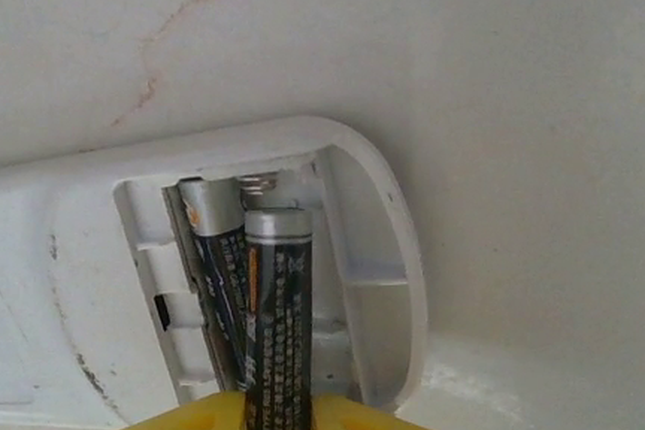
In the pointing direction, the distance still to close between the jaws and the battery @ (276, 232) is 6 mm.
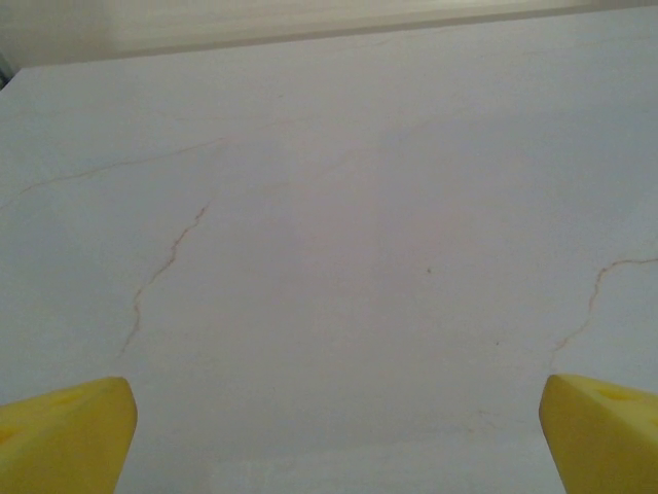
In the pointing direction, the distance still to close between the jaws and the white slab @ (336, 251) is 116 mm.
